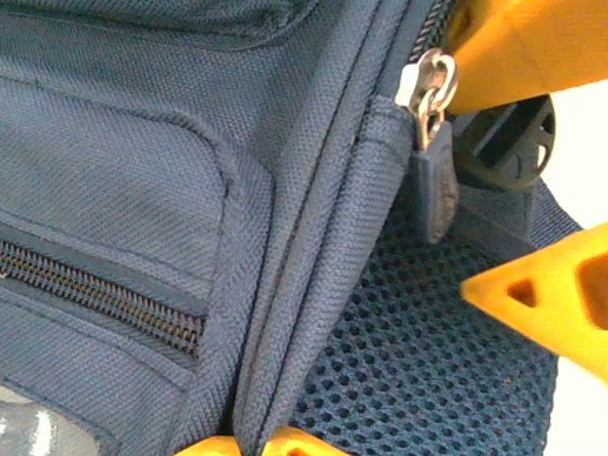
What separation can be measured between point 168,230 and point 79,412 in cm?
3.9

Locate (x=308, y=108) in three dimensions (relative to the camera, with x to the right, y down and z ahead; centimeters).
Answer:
(0.0, -2.0, 9.4)

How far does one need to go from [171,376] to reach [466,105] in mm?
81

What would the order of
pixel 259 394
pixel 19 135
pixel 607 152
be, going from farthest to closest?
pixel 607 152
pixel 19 135
pixel 259 394

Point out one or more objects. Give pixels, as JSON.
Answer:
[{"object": "dark mesh side pocket", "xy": [415, 349]}]

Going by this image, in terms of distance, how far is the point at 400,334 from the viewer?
0.398 ft

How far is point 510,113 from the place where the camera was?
0.415ft

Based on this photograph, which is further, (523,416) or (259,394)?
(523,416)

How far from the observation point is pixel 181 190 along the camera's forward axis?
9.8 cm

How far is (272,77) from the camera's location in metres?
0.11

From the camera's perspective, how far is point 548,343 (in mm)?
88

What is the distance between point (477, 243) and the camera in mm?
134

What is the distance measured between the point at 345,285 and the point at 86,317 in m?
0.05

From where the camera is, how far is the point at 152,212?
0.323 ft

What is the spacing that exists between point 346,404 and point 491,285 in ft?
0.12

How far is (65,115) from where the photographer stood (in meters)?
0.11

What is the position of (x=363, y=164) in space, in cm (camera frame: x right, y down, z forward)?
(0.9, -1.0, 8.9)
